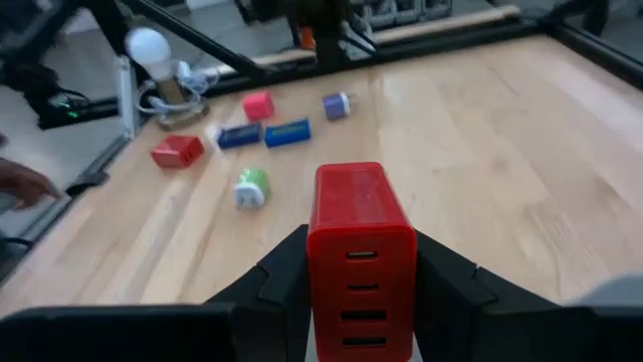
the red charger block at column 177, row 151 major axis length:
0.069 meters
